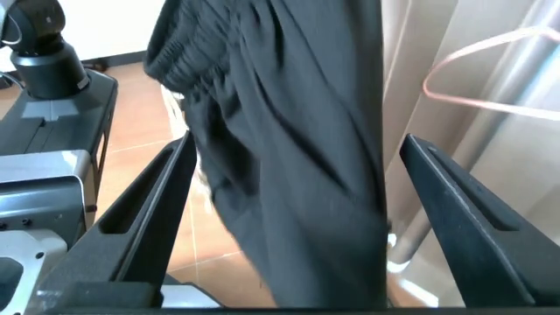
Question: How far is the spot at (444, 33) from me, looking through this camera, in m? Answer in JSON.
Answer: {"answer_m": 0.680}

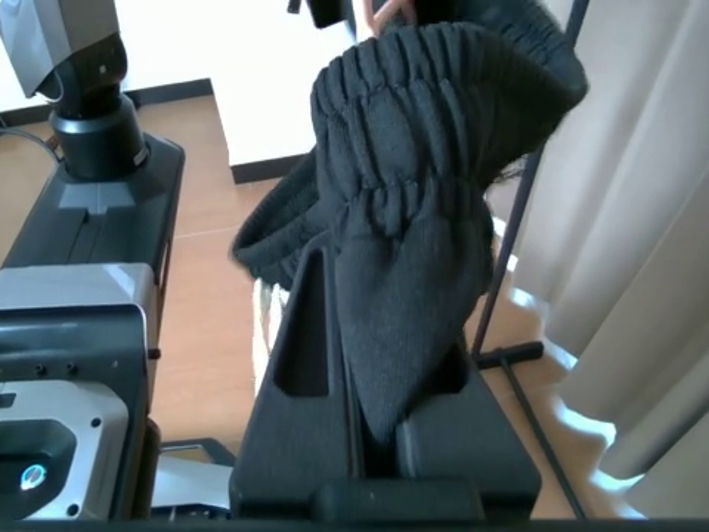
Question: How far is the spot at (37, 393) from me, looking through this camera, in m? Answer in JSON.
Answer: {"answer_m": 0.352}

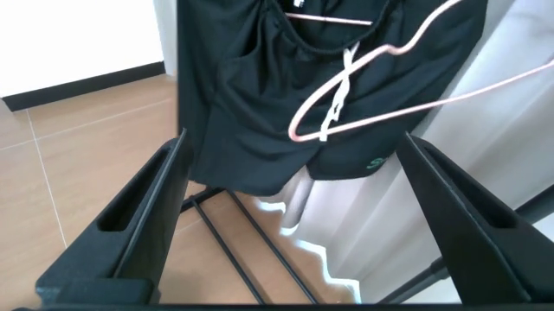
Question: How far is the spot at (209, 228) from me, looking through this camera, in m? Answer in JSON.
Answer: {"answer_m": 1.189}

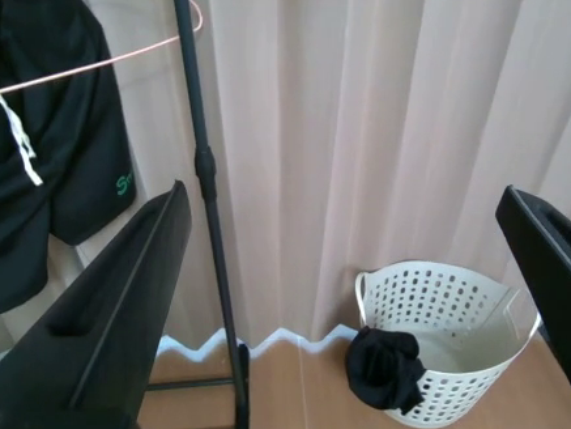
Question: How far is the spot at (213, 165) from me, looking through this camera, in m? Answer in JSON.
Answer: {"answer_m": 0.686}

